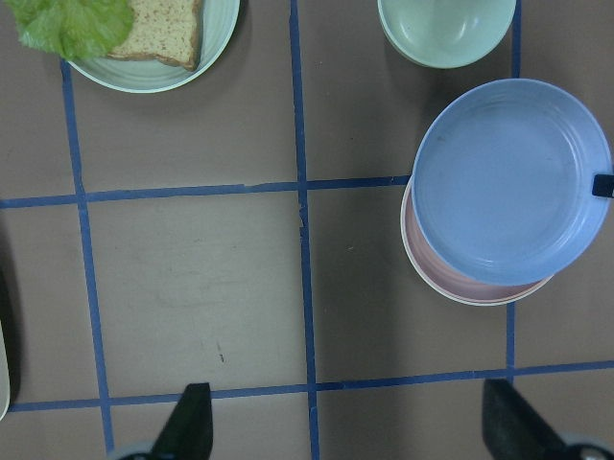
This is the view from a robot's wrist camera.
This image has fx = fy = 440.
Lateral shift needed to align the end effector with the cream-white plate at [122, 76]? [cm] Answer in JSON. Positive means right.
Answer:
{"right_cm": -21.1}
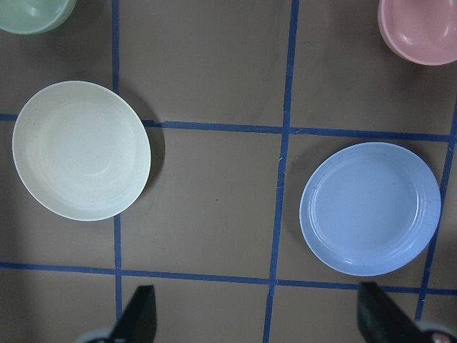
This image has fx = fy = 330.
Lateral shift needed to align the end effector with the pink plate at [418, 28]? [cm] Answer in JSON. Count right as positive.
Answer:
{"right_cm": 23.7}
